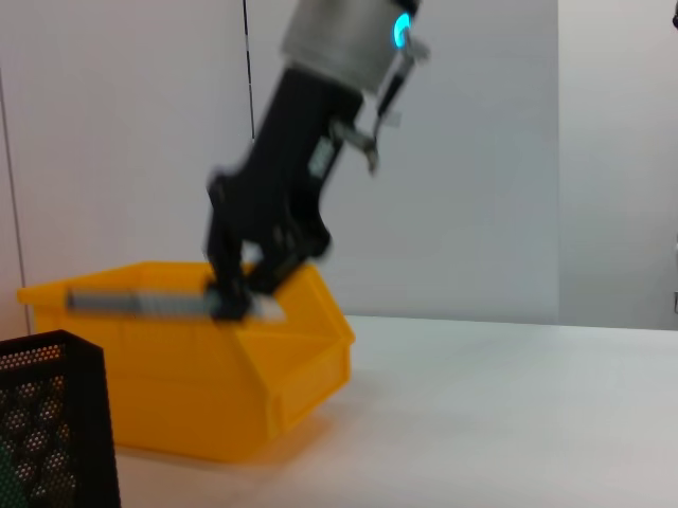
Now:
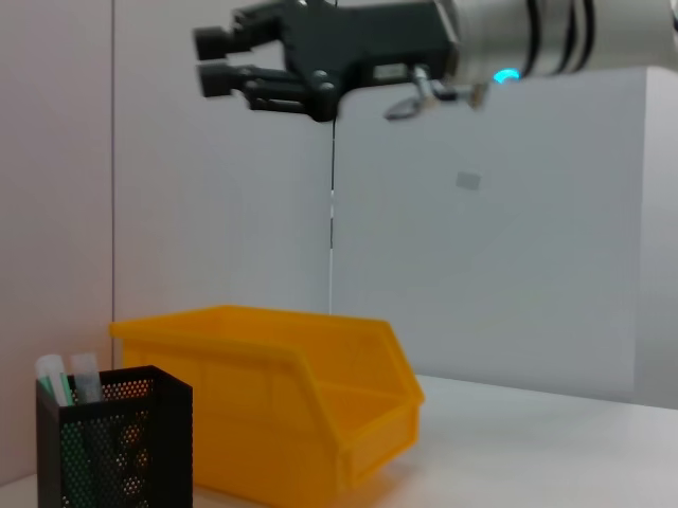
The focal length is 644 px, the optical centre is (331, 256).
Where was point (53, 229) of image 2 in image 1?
out of view
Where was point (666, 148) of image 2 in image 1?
[580, 75]
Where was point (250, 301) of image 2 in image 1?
[173, 255]
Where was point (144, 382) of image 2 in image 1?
[55, 347]
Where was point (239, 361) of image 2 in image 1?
[159, 317]
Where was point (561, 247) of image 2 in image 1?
[481, 178]
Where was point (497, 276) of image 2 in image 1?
[421, 212]
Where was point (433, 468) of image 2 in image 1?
[367, 404]
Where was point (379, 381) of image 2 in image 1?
[308, 325]
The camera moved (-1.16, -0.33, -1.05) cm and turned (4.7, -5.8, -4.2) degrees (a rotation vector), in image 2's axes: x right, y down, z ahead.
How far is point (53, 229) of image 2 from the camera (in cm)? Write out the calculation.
Match in image 1: out of view, so can't triangulate
Depth by eye ≈ 51.5 cm
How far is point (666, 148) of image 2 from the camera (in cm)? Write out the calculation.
Match in image 1: (580, 75)
Lens distortion: small
Corrected for the turn = (580, 75) rotated by (-4.7, 5.8, 4.2) degrees = (664, 145)
Disparity in y = 145 - 148 = -3 px, too small to triangulate
Depth by eye ≈ 148.6 cm
